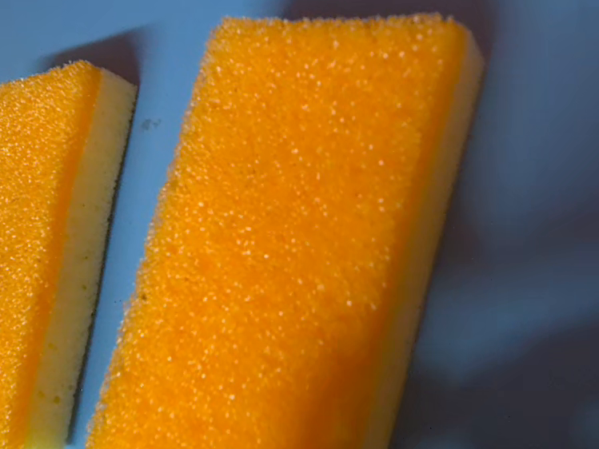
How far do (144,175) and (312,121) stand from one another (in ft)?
0.263

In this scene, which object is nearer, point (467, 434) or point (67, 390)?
point (467, 434)

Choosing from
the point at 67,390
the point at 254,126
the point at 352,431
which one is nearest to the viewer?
the point at 352,431

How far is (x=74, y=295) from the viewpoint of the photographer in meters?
0.172

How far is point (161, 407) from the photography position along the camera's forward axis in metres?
0.129

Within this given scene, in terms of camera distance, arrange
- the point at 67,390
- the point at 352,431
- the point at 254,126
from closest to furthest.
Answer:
the point at 352,431
the point at 254,126
the point at 67,390

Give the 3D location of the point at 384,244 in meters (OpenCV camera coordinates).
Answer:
(0.017, 0.003, 0.105)

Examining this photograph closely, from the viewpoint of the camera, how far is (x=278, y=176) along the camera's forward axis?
123mm

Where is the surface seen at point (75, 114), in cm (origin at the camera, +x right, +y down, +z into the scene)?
(-7.2, -3.4, 17.3)

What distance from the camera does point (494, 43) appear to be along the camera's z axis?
0.121m

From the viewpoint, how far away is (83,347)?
17.5cm

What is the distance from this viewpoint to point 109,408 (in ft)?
0.458

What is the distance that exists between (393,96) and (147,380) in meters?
0.085

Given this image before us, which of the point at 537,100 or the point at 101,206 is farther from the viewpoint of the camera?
the point at 101,206

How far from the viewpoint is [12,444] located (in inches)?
6.21

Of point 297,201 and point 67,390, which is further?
point 67,390

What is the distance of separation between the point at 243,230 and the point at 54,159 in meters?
0.082

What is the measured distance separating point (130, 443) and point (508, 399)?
0.283 feet

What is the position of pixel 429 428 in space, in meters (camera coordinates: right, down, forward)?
(0.027, 0.039, 0.113)

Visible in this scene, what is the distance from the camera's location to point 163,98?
182mm

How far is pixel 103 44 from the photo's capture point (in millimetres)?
208

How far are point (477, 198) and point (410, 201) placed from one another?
2.1 centimetres

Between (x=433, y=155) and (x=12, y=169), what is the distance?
147 mm
